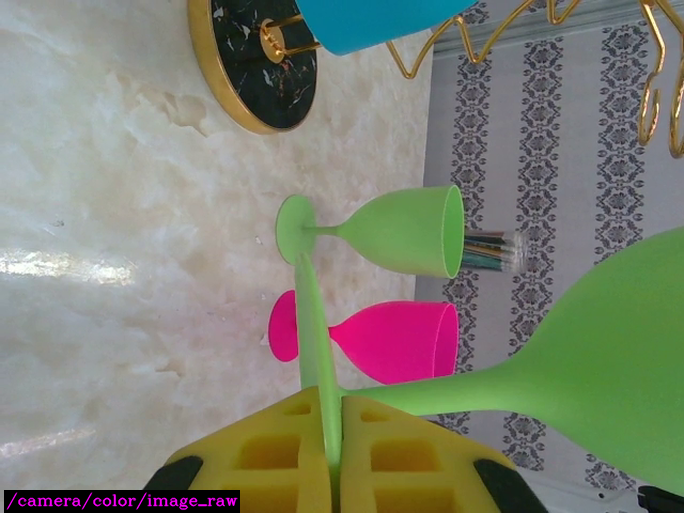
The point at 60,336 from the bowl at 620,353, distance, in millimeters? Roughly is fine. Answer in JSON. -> {"answer_mm": 267}
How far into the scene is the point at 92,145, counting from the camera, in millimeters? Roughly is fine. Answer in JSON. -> {"answer_mm": 252}
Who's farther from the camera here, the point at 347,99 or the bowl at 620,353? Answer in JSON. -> {"answer": "point at 347,99"}
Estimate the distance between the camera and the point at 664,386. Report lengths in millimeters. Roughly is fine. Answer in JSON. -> {"answer_mm": 93}
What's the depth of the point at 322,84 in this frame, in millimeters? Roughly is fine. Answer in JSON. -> {"answer_mm": 483}
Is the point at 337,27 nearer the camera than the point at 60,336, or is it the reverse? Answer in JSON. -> {"answer": "point at 337,27"}
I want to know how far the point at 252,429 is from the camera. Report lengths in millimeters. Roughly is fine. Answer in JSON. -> {"answer_mm": 73}
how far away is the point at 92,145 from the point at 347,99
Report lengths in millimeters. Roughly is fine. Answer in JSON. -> {"answer_mm": 360}
